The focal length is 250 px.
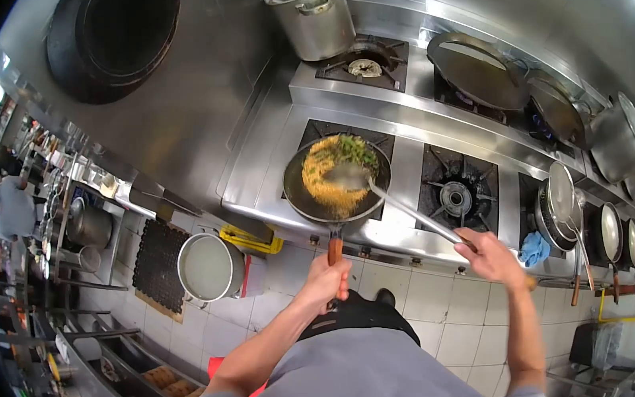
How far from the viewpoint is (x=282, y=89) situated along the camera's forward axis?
2.917 feet

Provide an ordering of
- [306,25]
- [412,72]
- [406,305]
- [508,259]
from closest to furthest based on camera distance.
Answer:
1. [508,259]
2. [306,25]
3. [412,72]
4. [406,305]

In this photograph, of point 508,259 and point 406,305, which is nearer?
point 508,259

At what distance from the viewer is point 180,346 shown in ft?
4.189

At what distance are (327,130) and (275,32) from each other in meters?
0.439

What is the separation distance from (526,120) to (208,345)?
81.47 inches

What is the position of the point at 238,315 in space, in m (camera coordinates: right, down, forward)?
(-0.502, 0.721, 1.338)

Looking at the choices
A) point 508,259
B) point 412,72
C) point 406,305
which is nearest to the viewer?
point 508,259

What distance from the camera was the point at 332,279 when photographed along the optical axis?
1.250 ft

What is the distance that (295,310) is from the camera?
35.4cm

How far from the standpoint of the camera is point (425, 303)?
1276 mm

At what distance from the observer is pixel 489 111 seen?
648mm

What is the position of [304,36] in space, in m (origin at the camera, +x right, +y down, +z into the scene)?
(-0.053, -0.532, 0.677)

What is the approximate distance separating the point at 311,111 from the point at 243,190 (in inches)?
14.85

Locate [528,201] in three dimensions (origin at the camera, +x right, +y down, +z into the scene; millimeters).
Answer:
(810, 8, 680)

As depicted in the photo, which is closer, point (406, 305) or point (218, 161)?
point (218, 161)

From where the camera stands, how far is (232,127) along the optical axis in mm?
732

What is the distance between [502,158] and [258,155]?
90.8 centimetres

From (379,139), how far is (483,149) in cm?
41.4

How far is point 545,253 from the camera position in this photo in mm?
539

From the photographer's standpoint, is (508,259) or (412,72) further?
(412,72)

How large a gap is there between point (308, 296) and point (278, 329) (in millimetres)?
75

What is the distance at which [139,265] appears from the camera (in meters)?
1.476
